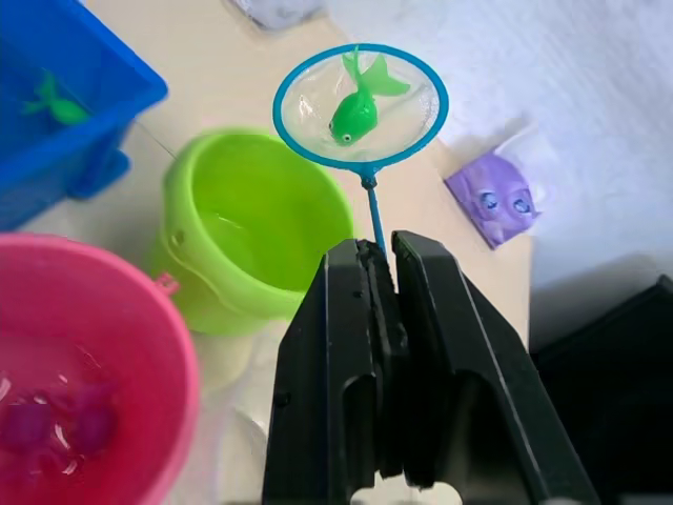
### Tell me the distance from the viewpoint to the point at 116,383. Answer in mm. Use a full sentence.
From the viewpoint of this photo, the point at 116,383 is 197 millimetres away.

### Check which of the point at 579,71 and the point at 373,121 is farther from the camera. Use a full sentence.
From the camera's viewpoint, the farther of the point at 579,71 and the point at 373,121 is the point at 579,71.

### How far away from the viewer does the point at 566,35 sit, in mm? Use a full sentence.
Measured from the camera, the point at 566,35 is 553 millimetres away.

### Let me check the distance from the point at 83,362 to the point at 566,35. Answer in mm. Use a full sentence.
The straight-line distance between the point at 83,362 and the point at 566,35 is 658 millimetres.

### The point at 308,65 to the point at 114,141, how far, in mm? Use a full sentence.
From the point at 308,65 to the point at 114,141 it is 127 millimetres.

### Could you estimate how far the point at 83,362 is from the camera, in mm? Use a full sentence.
The camera is separated from the point at 83,362 by 196 millimetres.

